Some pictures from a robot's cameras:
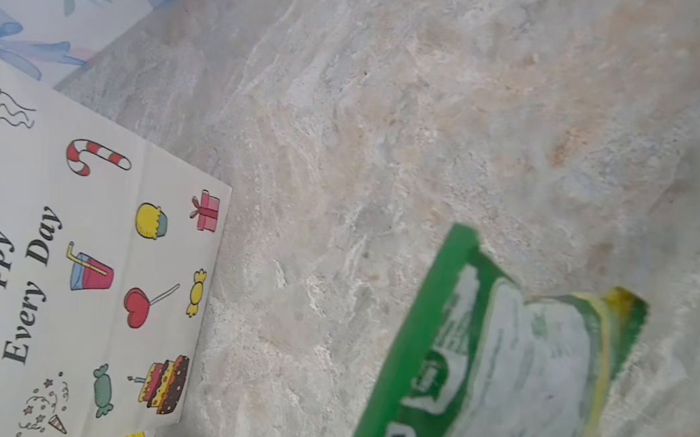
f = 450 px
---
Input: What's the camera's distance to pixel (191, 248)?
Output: 14.6 inches
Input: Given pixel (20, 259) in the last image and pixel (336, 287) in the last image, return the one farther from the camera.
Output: Pixel (336, 287) in the last image
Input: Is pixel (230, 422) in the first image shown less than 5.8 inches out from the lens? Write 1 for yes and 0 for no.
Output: 0
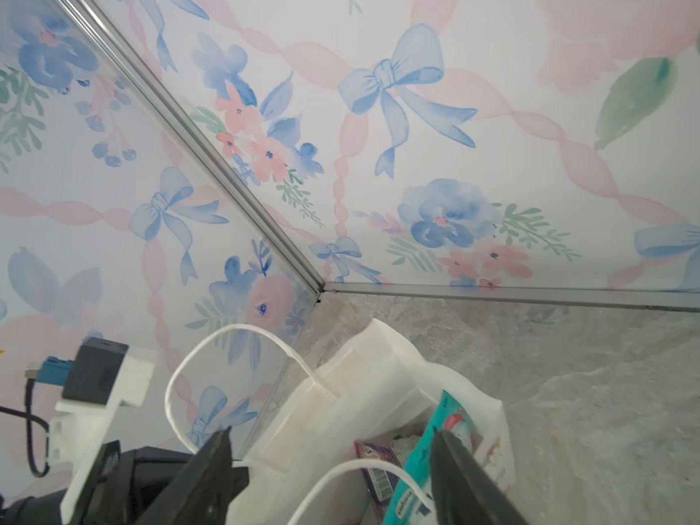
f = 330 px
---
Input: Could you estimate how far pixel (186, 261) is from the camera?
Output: 24.9 inches
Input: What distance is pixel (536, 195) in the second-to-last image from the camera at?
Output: 11.1 inches
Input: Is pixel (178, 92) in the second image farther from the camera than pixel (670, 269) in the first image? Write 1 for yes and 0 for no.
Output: 1
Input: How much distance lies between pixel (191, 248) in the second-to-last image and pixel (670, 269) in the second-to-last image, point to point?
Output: 12.8 inches
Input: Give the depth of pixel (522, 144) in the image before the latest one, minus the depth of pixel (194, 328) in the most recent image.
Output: -13.5 inches
